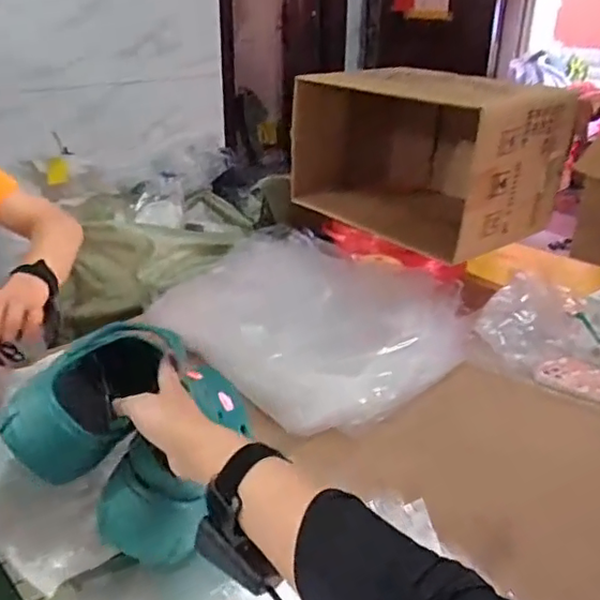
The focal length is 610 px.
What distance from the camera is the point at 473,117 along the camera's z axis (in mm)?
785

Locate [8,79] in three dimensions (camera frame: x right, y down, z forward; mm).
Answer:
(-1013, -764, 2118)

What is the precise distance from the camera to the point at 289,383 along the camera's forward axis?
804 mm

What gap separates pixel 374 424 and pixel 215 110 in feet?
6.14

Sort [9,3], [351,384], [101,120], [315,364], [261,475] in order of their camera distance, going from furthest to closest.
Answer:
1. [101,120]
2. [9,3]
3. [315,364]
4. [351,384]
5. [261,475]

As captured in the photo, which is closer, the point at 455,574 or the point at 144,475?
the point at 455,574

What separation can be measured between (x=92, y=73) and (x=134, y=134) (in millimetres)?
250

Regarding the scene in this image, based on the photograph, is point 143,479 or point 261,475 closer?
point 261,475

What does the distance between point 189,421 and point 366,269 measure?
62.6 cm

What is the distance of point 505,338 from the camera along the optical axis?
2.974 ft

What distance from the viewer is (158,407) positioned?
20.13 inches

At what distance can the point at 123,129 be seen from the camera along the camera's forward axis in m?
2.27

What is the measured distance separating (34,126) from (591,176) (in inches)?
80.23

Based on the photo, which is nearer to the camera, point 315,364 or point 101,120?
point 315,364

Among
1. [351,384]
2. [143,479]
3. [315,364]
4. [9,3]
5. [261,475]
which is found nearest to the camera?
[261,475]

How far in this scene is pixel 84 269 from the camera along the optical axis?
1.04 metres

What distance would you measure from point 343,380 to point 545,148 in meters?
0.47

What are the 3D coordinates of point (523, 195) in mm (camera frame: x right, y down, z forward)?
(343, -160, 926)

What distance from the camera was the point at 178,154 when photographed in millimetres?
2312

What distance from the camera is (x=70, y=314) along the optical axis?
1067 mm

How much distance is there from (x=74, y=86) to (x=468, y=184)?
5.996ft

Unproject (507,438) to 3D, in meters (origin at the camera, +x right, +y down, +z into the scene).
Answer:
(0.256, 0.171, 0.751)

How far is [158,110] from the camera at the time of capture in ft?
7.49
